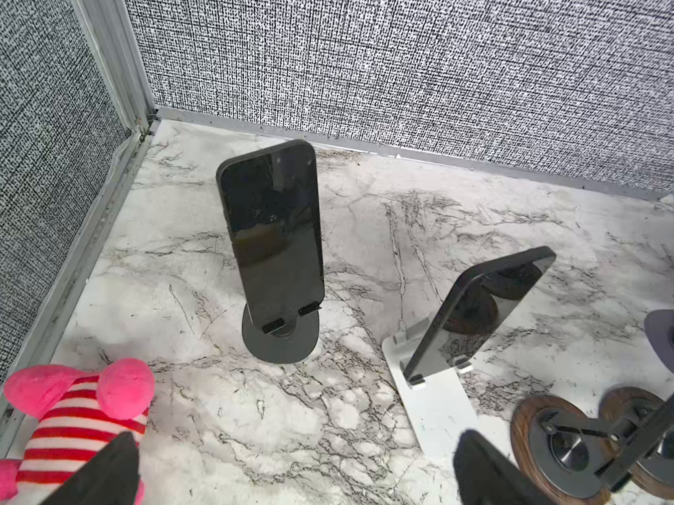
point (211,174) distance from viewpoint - 43 cm
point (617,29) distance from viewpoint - 43 cm
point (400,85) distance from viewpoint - 48 cm
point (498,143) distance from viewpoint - 55 cm
